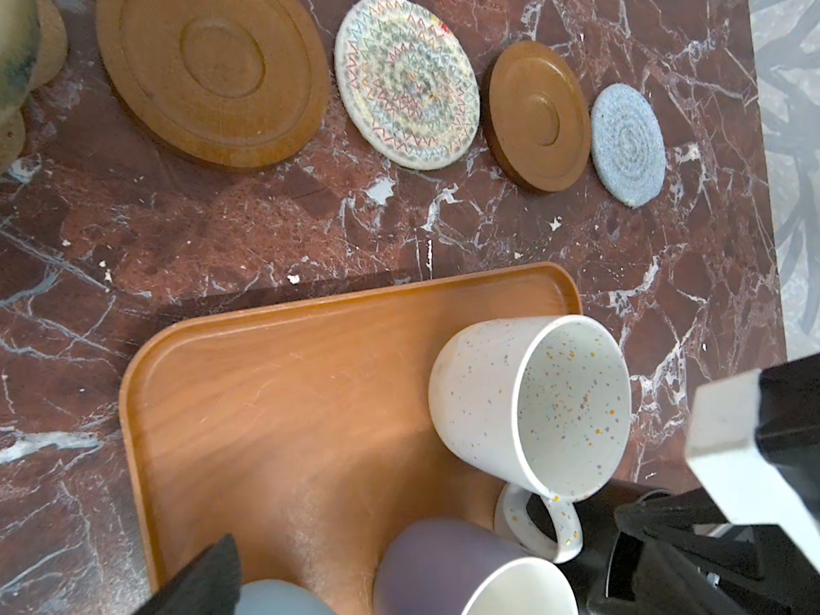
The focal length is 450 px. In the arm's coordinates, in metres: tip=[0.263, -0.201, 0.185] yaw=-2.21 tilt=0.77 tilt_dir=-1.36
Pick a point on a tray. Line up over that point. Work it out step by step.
Tray: at (285, 448)
Going straight down, the gripper lands at: (256, 442)
Gap right in the picture ≈ 0.015 m
Gap up in the picture ≈ -0.005 m
Picture right, in the arm's axes = (cos(yaw), sin(yaw)) = (cos(-2.21), sin(-2.21)) = (-0.597, -0.803)
Picture up, in the arm's axes = (-sin(yaw), cos(yaw)) = (0.803, -0.597)
Move = gap right · picture right + gap up · picture up = 0.015 · (-0.597, -0.803) + (-0.005) · (0.803, -0.597) = (-0.013, -0.009) m
Target = tip + move = (0.263, -0.201) + (-0.013, -0.009) = (0.250, -0.210) m
Length of the move = √((-0.013)² + (-0.009)²) = 0.016 m
Lined up to begin with (within 0.02 m)? 0.016 < 0.02, so yes
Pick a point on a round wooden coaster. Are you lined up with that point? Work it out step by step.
Round wooden coaster: at (214, 58)
Going straight down, the gripper lands at: (256, 442)
Gap right in the picture ≈ -0.028 m
Gap up in the picture ≈ 0.186 m
Picture right, in the arm's axes = (cos(yaw), sin(yaw)) = (cos(-2.21), sin(-2.21)) = (-0.597, -0.803)
Picture up, in the arm's axes = (-sin(yaw), cos(yaw)) = (0.803, -0.597)
Move = gap right · picture right + gap up · picture up = -0.028 · (-0.597, -0.803) + 0.186 · (0.803, -0.597) = (0.166, -0.089) m
Target = tip + move = (0.263, -0.201) + (0.166, -0.089) = (0.429, -0.290) m
Length of the move = √(0.166² + (-0.089)²) = 0.188 m
Lined up (within 0.02 m)? 0.188 ≥ 0.02, so no
